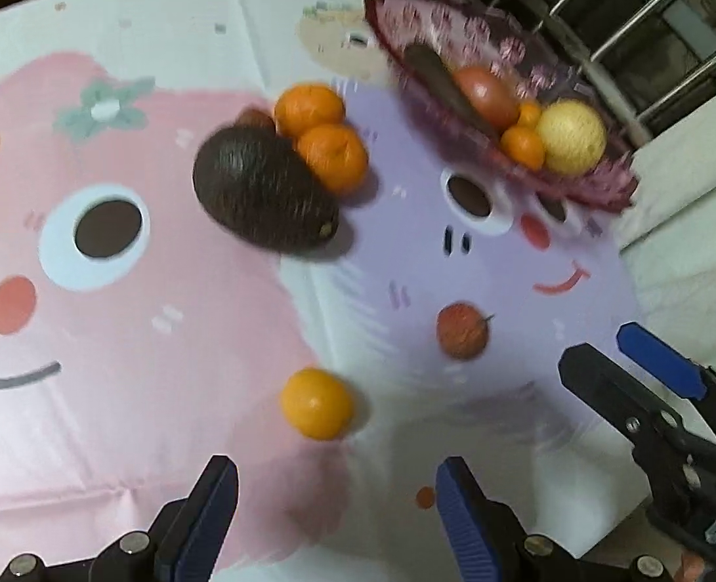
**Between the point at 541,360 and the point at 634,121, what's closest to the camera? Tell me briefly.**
The point at 541,360 sits closer.

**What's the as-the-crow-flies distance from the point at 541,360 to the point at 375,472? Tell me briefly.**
Approximately 14.6 cm.

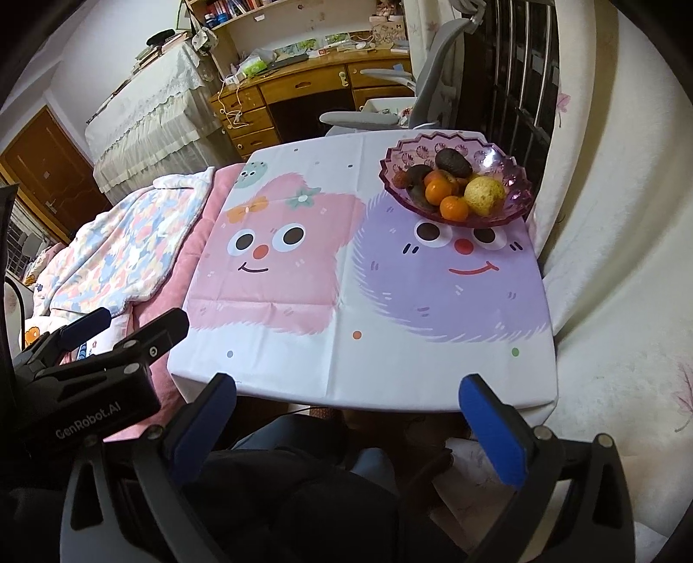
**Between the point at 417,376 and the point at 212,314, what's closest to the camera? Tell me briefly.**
The point at 417,376 sits closer.

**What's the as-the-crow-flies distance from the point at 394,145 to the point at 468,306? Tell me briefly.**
Approximately 43.4 cm.

